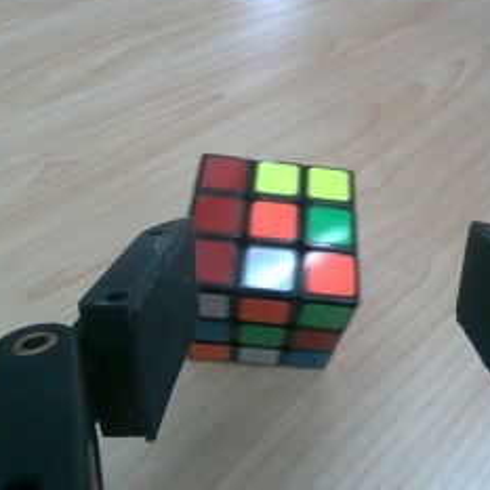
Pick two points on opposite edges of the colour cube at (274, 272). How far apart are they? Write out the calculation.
True size ~ 7.3 cm
Edge pixels: (273, 362), (276, 162)
Apparent size = sqrt((276 - 273)**2 + (362 - 162)**2) = 200 px
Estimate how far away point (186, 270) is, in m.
0.094
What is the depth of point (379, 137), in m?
0.262
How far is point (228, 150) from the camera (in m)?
0.242
